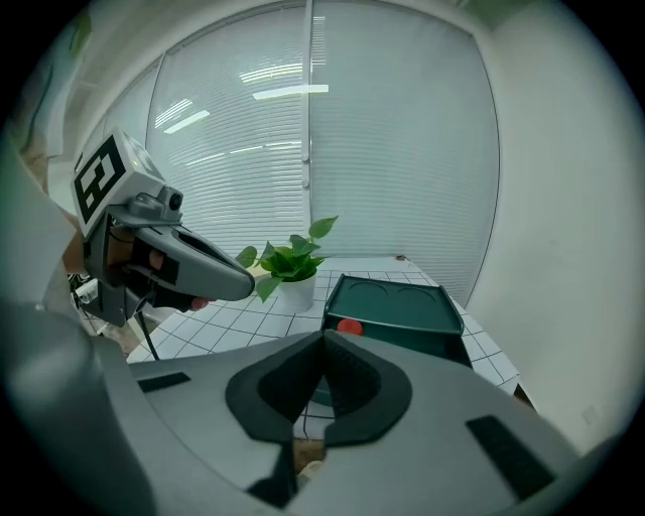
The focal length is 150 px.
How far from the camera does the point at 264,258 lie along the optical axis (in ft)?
1.090

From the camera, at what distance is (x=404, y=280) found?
487mm

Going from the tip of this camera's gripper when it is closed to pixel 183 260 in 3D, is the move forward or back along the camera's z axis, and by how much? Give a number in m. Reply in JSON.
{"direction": "back", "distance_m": 0.024}

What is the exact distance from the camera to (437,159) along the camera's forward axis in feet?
1.794

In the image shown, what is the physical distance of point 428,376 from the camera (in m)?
0.047

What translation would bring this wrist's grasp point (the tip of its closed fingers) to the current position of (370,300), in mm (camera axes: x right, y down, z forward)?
(99, 35, 183)

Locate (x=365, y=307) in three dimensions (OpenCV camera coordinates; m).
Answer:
(0.077, 0.096, 0.272)

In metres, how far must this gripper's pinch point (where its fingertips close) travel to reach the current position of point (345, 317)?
0.158

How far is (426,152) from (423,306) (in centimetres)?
70.2

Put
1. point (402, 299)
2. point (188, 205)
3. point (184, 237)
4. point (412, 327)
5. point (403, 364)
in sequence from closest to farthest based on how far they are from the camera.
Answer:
point (403, 364)
point (184, 237)
point (412, 327)
point (402, 299)
point (188, 205)

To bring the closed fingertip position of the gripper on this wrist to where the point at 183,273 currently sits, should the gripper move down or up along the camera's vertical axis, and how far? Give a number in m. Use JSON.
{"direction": "up", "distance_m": 0.041}

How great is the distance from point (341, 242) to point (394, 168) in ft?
1.361

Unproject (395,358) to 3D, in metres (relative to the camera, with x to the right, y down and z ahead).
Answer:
(0.036, 0.051, 0.064)

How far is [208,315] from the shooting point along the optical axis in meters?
0.329

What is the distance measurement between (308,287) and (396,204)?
0.564 meters

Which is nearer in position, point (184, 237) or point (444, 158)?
point (184, 237)

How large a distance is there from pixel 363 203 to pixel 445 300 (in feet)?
1.677

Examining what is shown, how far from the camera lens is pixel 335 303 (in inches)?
11.19

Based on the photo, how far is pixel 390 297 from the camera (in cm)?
29.6

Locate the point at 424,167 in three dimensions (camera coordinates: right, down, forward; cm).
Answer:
(46.4, -41.2, 56.9)

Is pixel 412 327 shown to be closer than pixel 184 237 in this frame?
No

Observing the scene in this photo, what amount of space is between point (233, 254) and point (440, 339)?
0.887 metres

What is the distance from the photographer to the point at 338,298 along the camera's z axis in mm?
299

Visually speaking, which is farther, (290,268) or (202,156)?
(202,156)

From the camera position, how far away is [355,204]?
0.645 meters

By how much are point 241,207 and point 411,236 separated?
2.746 feet

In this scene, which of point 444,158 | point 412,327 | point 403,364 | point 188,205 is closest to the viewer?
point 403,364
